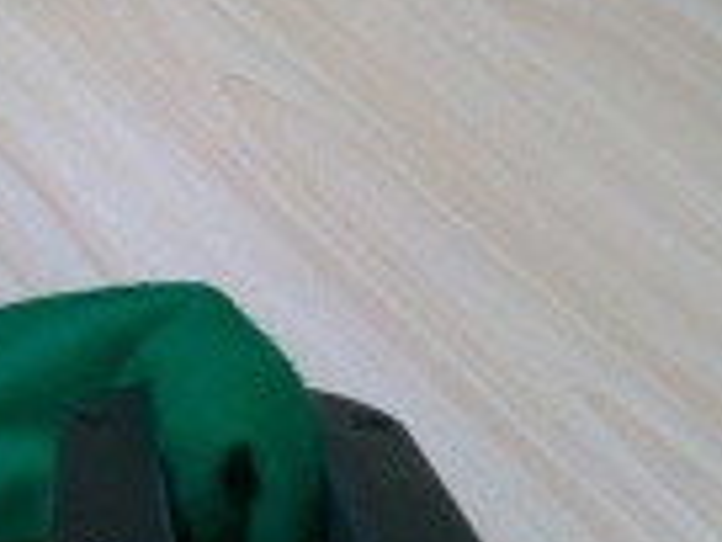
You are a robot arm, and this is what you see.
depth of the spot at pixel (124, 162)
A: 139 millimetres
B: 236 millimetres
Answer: B
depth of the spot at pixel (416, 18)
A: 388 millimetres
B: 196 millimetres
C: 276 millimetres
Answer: C
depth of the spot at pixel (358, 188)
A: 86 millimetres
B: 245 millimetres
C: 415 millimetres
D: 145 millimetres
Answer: B
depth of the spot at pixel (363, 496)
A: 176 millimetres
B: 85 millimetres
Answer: B
